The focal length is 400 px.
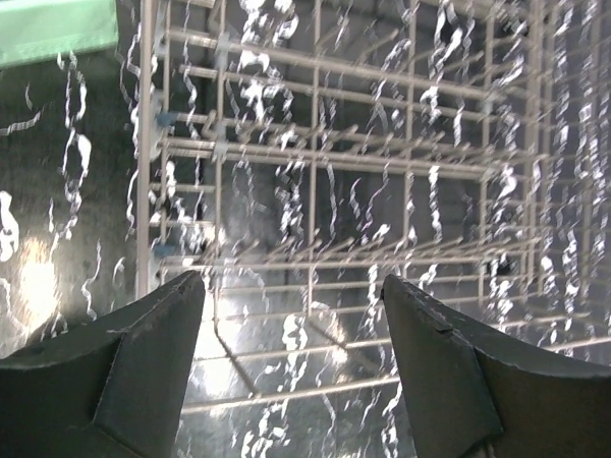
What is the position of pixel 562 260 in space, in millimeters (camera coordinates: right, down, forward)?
(377, 46, 581)

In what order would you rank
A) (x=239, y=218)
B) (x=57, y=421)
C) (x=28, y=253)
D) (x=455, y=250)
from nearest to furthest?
(x=57, y=421) < (x=28, y=253) < (x=239, y=218) < (x=455, y=250)

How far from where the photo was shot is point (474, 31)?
48.6 cm

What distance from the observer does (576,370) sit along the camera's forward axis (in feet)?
0.198

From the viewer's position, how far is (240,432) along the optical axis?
1.311 feet

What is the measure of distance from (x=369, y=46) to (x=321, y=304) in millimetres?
284

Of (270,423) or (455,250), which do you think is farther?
(455,250)

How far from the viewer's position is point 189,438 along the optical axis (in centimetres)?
37.9

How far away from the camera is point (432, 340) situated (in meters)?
0.099

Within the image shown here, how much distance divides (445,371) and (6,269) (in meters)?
0.349

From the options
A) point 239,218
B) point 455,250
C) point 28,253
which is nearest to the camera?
point 28,253

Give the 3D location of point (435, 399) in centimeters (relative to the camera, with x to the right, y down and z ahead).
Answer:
(3.2, 4.2, 9.7)

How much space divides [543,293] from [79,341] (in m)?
0.629

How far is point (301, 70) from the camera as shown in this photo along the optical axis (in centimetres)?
39.9

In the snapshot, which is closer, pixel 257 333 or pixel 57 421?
pixel 57 421

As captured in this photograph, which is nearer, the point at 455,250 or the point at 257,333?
the point at 257,333

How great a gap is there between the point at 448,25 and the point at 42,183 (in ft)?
1.513

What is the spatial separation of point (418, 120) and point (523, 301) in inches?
11.88

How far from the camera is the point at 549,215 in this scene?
563 mm

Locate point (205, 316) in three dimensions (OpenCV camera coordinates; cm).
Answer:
(-9.6, 8.3, 37.7)

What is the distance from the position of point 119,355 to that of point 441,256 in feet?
1.504

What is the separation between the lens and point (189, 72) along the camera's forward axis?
356mm

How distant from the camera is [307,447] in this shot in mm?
432
